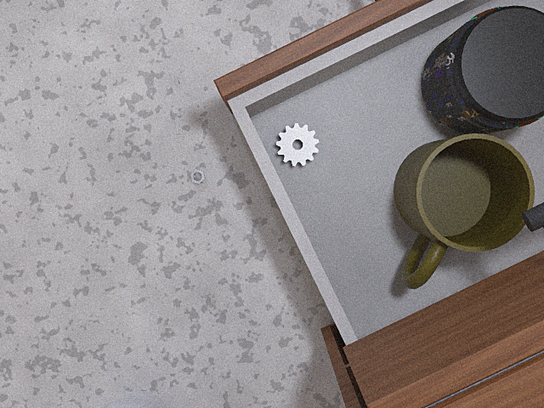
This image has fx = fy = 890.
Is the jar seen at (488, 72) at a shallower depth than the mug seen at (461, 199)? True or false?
True
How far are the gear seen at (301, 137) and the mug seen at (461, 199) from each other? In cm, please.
12.6
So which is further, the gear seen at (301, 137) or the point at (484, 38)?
gear seen at (301, 137)
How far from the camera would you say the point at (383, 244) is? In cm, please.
65.6
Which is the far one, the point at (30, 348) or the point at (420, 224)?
point at (30, 348)
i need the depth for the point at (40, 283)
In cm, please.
66.7
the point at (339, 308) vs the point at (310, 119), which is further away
point at (310, 119)
